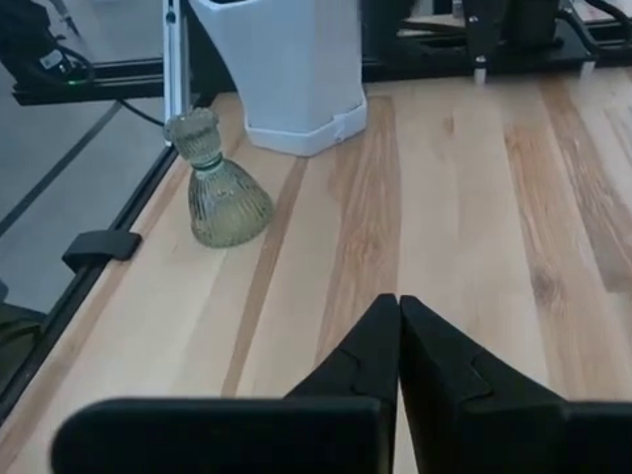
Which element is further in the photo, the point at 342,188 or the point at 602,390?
the point at 342,188

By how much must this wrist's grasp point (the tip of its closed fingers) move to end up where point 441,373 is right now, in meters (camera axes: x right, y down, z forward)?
(-0.002, 0.002, -0.043)

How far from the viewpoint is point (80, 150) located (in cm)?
222.9

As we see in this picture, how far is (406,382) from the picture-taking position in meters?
0.087

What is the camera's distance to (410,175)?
364mm

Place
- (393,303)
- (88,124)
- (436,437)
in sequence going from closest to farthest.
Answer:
(436,437)
(393,303)
(88,124)

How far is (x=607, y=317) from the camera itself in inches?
9.42

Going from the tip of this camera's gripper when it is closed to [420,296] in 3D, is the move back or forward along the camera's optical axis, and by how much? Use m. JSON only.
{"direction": "forward", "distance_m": 0.171}

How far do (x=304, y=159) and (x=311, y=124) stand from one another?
0.036 metres

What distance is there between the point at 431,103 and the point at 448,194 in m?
0.144

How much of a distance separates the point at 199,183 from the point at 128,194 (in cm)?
13.1

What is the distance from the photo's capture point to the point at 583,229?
28.7 cm

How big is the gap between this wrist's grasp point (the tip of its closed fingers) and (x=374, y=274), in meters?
0.193

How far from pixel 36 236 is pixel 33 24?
147.7cm

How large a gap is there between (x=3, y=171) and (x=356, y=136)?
236.9cm

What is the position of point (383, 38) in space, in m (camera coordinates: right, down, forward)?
(0.078, -0.226, 0.485)

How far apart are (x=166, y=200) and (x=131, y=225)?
38 mm

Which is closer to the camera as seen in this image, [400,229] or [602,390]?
[602,390]

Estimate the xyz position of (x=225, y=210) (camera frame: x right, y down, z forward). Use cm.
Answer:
(-6.9, -2.1, 34.4)

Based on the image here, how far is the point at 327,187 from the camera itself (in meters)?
0.377

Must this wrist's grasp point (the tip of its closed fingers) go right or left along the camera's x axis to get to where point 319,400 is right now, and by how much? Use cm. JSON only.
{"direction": "left", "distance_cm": 2.1}

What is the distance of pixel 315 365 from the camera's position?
0.261 metres

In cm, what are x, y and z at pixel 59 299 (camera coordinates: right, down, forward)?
(-19.4, 4.8, 34.7)

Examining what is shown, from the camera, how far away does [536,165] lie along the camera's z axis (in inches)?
13.45

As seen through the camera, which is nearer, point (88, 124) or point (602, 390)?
point (602, 390)

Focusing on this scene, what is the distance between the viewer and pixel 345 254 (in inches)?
12.52

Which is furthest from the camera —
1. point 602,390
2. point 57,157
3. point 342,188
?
point 57,157
